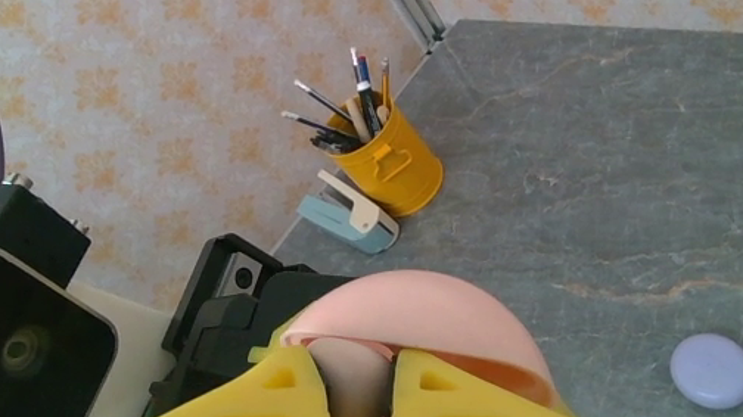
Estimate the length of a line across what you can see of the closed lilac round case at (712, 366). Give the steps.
Physical size ~ 4.9 cm
Edges: (712, 333), (712, 408)
Size in pixels = 408 - 333 = 75 px
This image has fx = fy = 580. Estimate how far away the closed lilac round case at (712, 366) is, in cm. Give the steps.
Distance = focal length * physical size / size in pixels = 580 * 4.9 / 75 = 37.9 cm
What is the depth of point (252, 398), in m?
0.074
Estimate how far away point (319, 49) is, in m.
0.814
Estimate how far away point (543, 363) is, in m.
0.091
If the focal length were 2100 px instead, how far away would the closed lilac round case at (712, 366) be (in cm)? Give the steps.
Distance = focal length * physical size / size in pixels = 2100 * 4.9 / 75 = 137.2 cm
